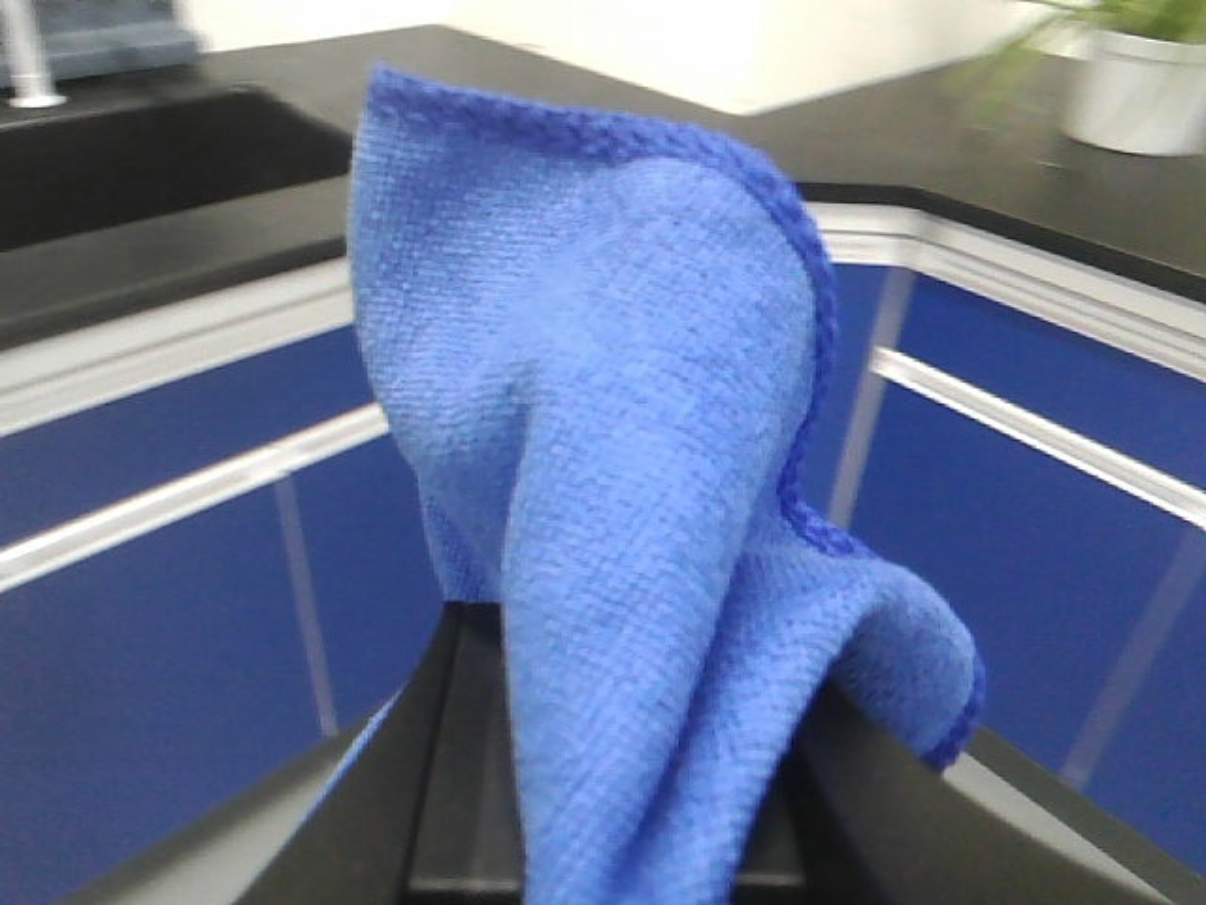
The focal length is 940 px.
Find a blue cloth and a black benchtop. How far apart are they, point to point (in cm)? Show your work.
Blue cloth: at (596, 291), depth ≈ 9.8 cm
Black benchtop: at (890, 142), depth ≈ 112.4 cm
Gap in the image plane ≈ 47.0 cm
Depth gap = 112.4 - 9.8 = 102.6 cm
Total distance = √(gap in the image plane² + depth gap²) = √(47.0² + 102.6²) = 112.9 cm
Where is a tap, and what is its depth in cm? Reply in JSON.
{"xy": [40, 89], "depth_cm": 112.6}
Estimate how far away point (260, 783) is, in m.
1.191
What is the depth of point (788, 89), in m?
1.217
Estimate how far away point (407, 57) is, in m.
1.376
